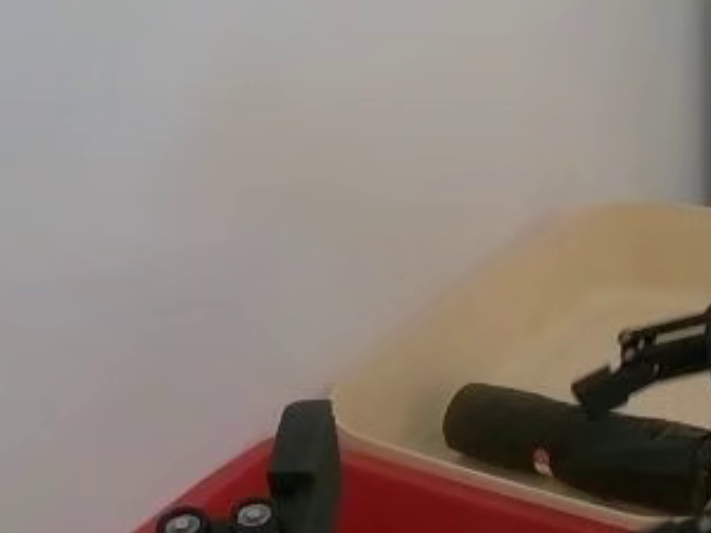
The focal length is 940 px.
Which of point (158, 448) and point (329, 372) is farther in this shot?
point (329, 372)

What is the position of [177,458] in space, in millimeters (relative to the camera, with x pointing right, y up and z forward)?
(-85, -94, 468)

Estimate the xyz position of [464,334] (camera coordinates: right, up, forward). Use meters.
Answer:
(0.077, -0.047, 0.647)

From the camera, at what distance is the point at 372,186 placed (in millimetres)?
563

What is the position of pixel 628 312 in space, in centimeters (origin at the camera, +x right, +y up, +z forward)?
(22.0, -3.7, 73.1)

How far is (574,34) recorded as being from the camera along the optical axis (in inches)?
28.45

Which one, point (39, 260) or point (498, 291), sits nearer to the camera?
point (39, 260)

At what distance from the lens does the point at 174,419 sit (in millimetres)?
466

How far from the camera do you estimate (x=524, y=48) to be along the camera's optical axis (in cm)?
67.0

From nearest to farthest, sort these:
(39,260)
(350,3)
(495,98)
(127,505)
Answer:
1. (39,260)
2. (127,505)
3. (350,3)
4. (495,98)

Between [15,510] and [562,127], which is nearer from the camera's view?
[15,510]

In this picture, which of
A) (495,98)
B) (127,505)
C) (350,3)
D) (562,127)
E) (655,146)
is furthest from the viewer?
(655,146)

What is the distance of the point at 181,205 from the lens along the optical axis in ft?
1.489

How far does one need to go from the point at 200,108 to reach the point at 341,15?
108 mm

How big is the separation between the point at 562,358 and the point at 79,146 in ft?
1.400

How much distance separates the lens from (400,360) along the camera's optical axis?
59.5cm

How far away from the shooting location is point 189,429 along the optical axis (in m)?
0.474

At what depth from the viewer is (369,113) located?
21.66 inches

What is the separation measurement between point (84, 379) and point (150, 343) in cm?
3.8

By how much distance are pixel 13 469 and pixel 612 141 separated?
0.578m

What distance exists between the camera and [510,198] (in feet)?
2.257

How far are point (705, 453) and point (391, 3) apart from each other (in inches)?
11.99

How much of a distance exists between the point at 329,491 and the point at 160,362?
302 millimetres
